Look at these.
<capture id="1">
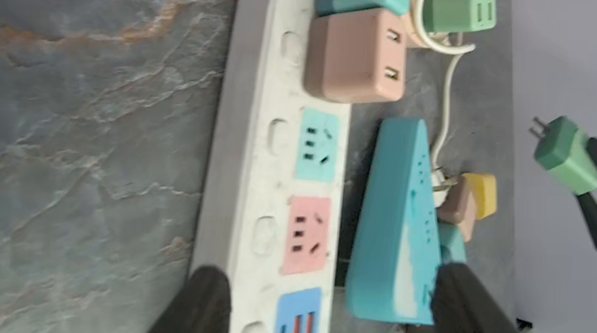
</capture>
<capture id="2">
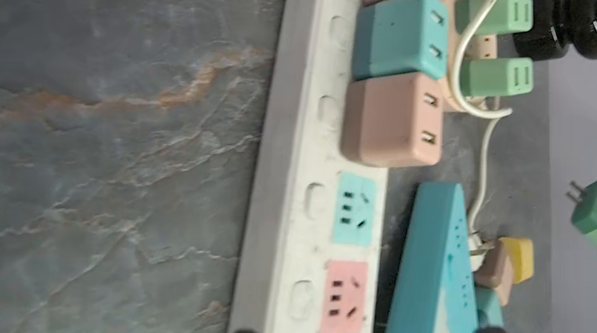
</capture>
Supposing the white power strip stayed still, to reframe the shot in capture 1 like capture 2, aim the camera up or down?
up
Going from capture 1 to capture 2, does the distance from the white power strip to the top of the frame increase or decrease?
increase
